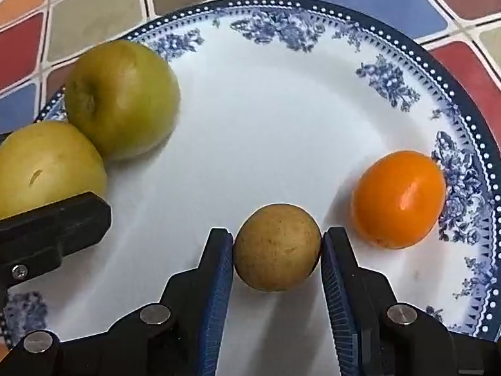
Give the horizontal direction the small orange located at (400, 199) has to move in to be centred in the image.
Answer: Left.
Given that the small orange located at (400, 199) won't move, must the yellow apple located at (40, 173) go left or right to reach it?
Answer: Right.
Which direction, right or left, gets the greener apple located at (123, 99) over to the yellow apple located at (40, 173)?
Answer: Left.
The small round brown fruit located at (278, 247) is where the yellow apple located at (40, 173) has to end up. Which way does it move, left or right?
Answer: Right.
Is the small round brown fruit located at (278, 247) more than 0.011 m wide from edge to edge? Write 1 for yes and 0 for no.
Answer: 1
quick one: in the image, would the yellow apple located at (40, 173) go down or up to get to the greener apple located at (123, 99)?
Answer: Up.
